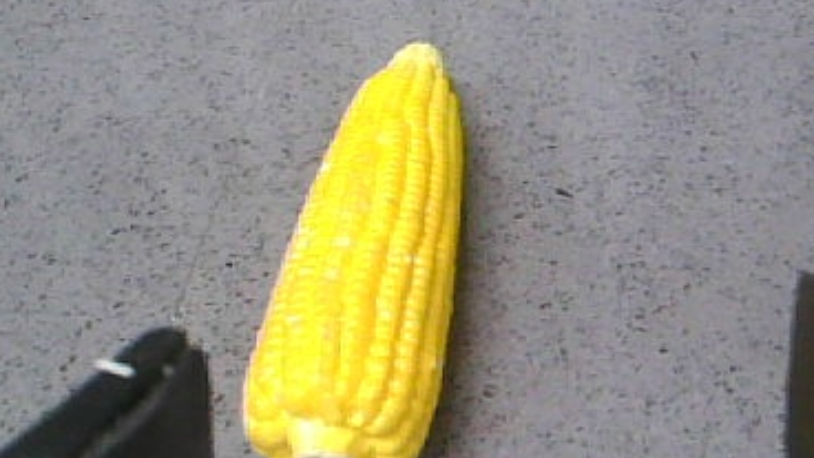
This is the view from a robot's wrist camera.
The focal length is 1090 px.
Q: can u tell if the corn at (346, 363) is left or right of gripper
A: Left
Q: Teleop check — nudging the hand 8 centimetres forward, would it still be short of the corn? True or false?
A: True
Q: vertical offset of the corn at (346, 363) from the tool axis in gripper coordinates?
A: Down by 8.7 centimetres
